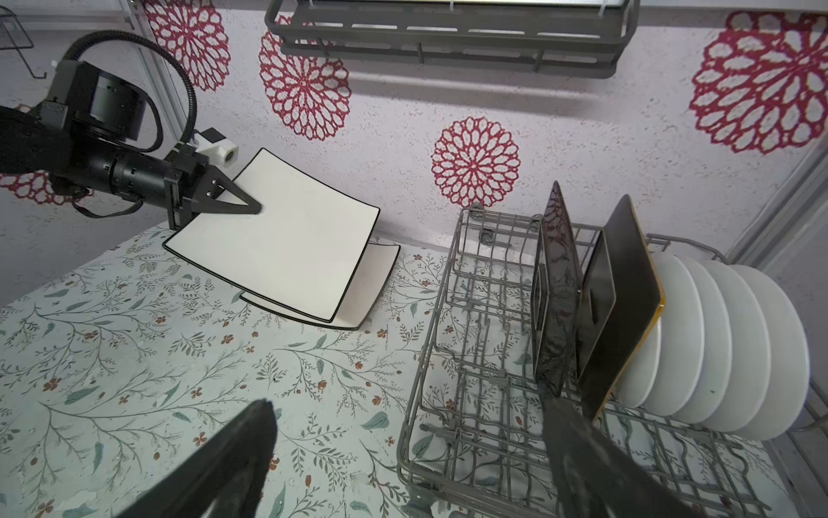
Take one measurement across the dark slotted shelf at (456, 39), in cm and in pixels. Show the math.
Actual span ~ 47.6 cm
Edges: (280, 39), (631, 39)
Span in the image = 631 - 280 = 351 px
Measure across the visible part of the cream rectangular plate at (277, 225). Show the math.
Actual span ~ 20.1 cm
Edges: (245, 288), (305, 174)
Span in the image = sqrt((305 - 245)**2 + (288 - 174)**2) = 129 px
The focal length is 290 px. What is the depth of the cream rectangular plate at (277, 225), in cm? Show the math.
Depth = focal length * actual span / span in the image = 290 * 20.1 / 129 = 45.2 cm
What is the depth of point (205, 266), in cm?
37.3
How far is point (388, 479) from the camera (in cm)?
31.4
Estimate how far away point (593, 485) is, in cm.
7.2
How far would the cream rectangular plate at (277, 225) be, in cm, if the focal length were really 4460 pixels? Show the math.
Depth = focal length * actual span / span in the image = 4460 * 20.1 / 129 = 694.9 cm
